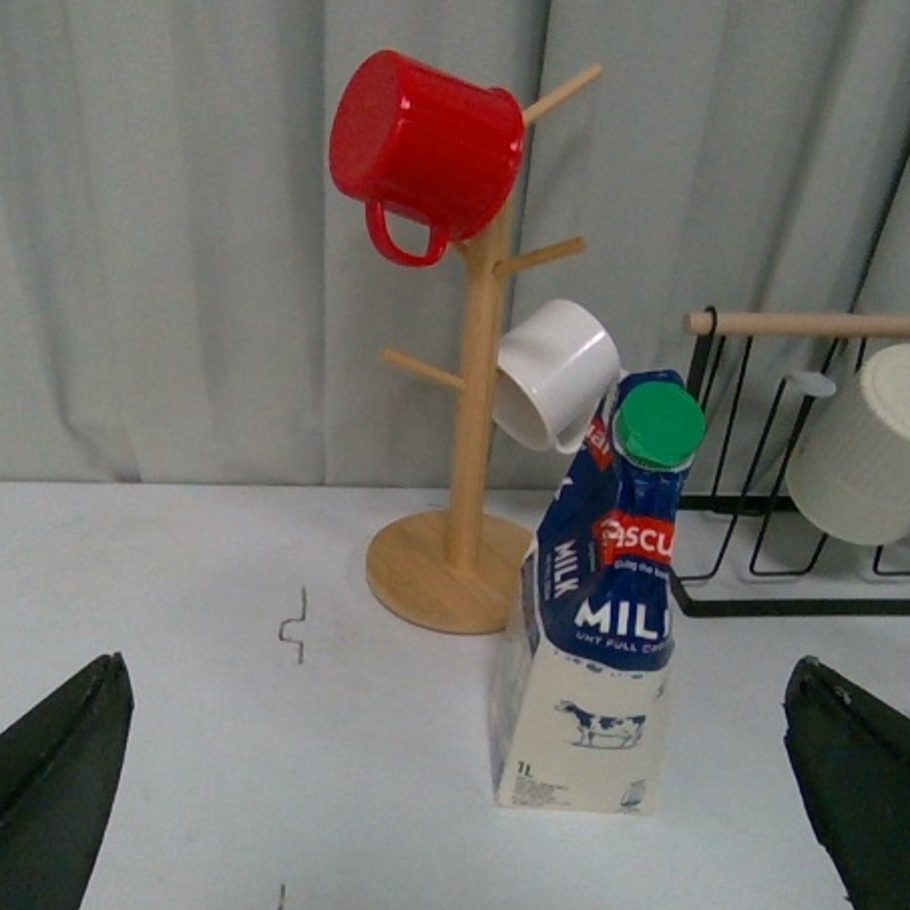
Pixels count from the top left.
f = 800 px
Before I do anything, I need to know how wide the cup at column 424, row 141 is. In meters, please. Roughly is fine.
0.09 meters

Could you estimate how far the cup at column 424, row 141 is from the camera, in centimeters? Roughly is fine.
35 centimeters

